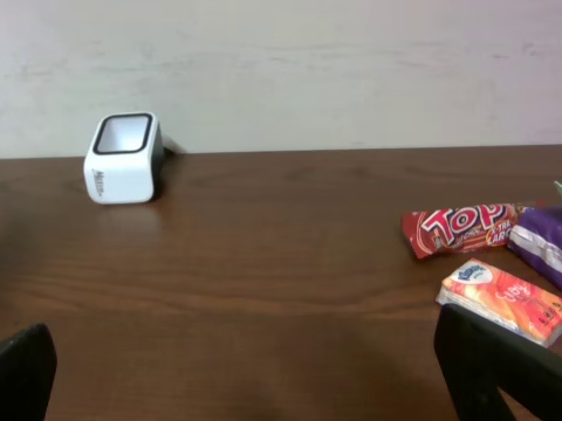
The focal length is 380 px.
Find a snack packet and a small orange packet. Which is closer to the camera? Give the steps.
Snack packet: pixel (459, 229), depth ≈ 34.9 cm
Small orange packet: pixel (482, 288), depth ≈ 28.5 cm
Comparison: 28.5 < 34.9
Closer: small orange packet
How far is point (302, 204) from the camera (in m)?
0.471
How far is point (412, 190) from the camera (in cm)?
47.9
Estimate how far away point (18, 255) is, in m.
0.417
